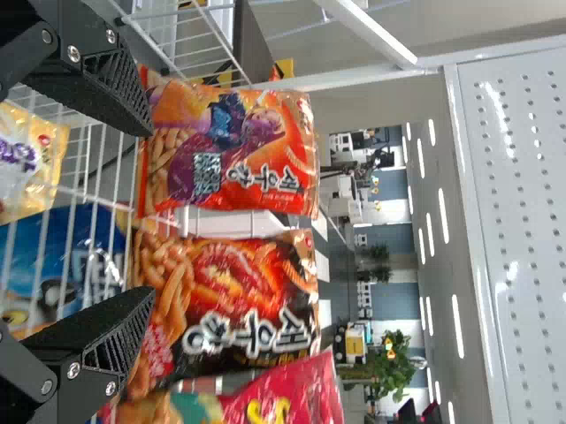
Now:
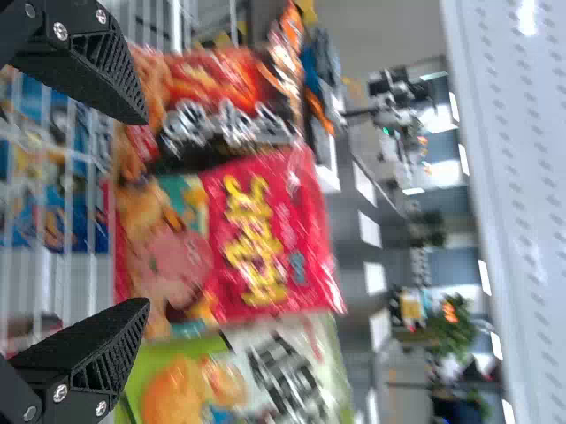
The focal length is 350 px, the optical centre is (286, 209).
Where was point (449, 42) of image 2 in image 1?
[474, 271]
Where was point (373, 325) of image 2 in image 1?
hidden
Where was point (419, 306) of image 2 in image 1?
[362, 342]
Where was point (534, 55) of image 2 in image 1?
[552, 305]
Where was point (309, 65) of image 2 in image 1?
hidden
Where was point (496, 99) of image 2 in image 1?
[517, 342]
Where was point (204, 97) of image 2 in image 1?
[228, 304]
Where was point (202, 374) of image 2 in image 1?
out of view
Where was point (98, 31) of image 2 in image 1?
on the gripper
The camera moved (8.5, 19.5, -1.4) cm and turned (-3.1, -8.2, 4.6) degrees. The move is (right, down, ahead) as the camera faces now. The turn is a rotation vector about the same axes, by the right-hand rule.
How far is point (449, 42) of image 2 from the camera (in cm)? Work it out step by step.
Same point in image 1: (474, 271)
Lens distortion: small
With the camera's turn undone = (474, 271) rotated by (3.1, 8.2, -4.6) degrees = (547, 238)
Shift in y = 238 - 42 = 196 px
Pixels from centre = 238 - 209 = 29 px
Depth = (focal length · move down - pixels from centre · move ahead) / shift = (350 · 19.5 - 29 · (-1.4)) / 196 = (6825 - (-40.6)) / 196 = 6865.6 / 196 = 35.0 cm
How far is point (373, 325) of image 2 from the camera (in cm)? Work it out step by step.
Same point in image 1: hidden, so can't triangulate
Depth ≈ 585.3 cm
